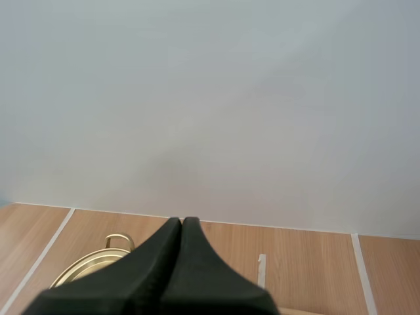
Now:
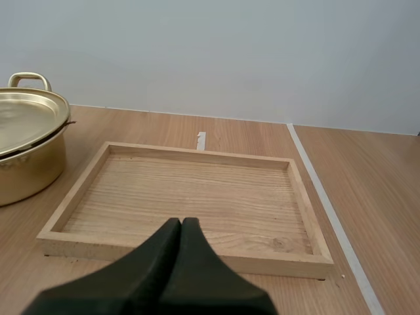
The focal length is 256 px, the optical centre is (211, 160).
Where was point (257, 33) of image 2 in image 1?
[314, 175]
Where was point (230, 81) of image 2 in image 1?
[288, 205]
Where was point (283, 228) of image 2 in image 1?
out of view
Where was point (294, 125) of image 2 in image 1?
[360, 236]
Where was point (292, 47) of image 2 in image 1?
[354, 183]
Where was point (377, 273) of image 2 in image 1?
out of view
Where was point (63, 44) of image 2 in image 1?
[137, 182]
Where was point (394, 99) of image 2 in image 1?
out of view
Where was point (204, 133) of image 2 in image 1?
[264, 256]
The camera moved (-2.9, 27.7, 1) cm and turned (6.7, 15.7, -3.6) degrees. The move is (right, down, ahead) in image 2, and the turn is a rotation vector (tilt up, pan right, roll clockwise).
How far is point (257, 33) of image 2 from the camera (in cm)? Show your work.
Same point in image 1: (314, 175)
Lens distortion: small
With the camera's turn undone = (314, 175) rotated by (-6.7, -15.7, 3.6) degrees = (238, 208)
Shift in y = 208 − 33 = 175 px
Pixels from centre = 208 − 160 = 48 px
Depth = (focal length × move down − pixels from centre × move ahead) ÷ shift = (256 × 27.7 − 48 × 1) ÷ 175 = (7091.2 − 48) ÷ 175 = 7043.2 ÷ 175 = 40.2 cm
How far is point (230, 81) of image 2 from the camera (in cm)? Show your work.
Same point in image 1: (288, 205)
Lens distortion: small
With the camera's turn undone = (288, 205) rotated by (-6.7, -15.7, 3.6) degrees = (213, 237)
Shift in y = 237 − 81 = 156 px
Pixels from centre = 237 − 160 = 77 px
Depth = (focal length × move down − pixels from centre × move ahead) ÷ shift = (256 × 27.7 − 77 × 1) ÷ 156 = (7091.2 − 77) ÷ 156 = 7014.2 ÷ 156 = 45.0 cm
